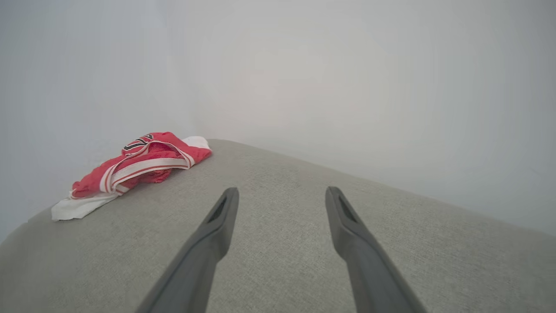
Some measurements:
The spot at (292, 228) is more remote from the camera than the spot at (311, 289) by 7.1 centimetres.
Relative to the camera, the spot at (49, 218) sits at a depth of 36.7 centimetres.
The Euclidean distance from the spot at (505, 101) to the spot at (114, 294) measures 61.0 centimetres.
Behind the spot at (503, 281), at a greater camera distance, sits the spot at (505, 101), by 12.5 centimetres.
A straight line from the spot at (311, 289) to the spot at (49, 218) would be 46.4 centimetres long.
